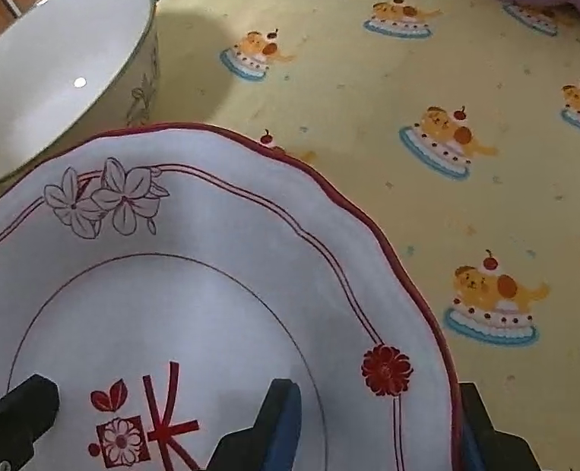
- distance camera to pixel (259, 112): 22.7 centimeters.
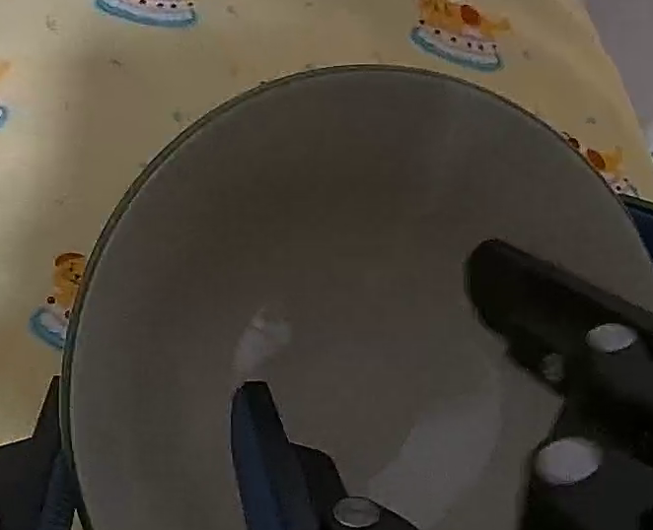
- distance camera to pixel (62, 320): 15.8 centimeters.
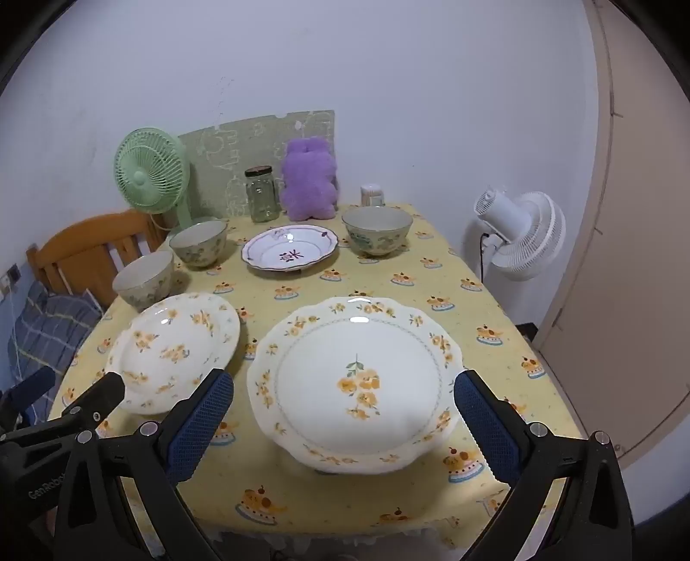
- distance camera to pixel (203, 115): 52.9 centimeters.
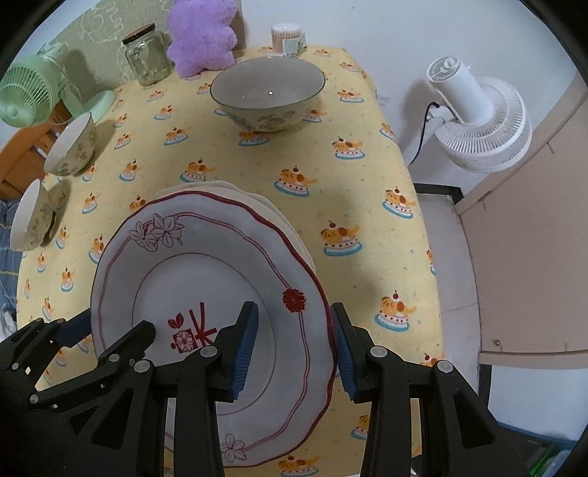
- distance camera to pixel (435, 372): 6.2 centimeters.
